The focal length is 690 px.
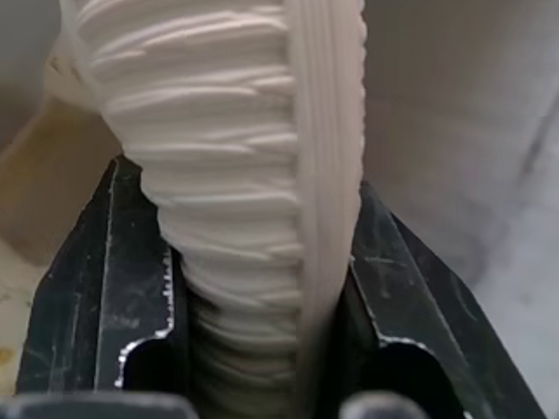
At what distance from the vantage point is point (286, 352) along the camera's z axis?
6.8cm

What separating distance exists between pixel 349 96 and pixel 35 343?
0.036 m

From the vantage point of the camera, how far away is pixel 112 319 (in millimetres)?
60

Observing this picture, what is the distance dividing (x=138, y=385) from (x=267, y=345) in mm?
14

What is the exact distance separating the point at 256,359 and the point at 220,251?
0.013m

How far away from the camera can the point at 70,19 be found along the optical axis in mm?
67

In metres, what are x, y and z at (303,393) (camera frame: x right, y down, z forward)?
(0.002, 0.018, 0.072)

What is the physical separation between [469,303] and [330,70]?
2.7cm

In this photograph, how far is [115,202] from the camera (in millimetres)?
73

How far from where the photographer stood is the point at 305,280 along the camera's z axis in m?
0.065

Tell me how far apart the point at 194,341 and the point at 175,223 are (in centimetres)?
1.3

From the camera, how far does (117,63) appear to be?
61 millimetres

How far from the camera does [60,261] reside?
69 mm

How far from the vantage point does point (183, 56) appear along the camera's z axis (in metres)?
0.059

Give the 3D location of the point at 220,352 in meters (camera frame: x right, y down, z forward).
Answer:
(-0.006, 0.014, 0.069)

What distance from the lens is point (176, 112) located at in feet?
0.197

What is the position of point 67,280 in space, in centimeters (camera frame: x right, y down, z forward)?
(-2.1, 0.7, 6.6)

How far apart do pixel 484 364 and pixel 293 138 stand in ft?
0.087
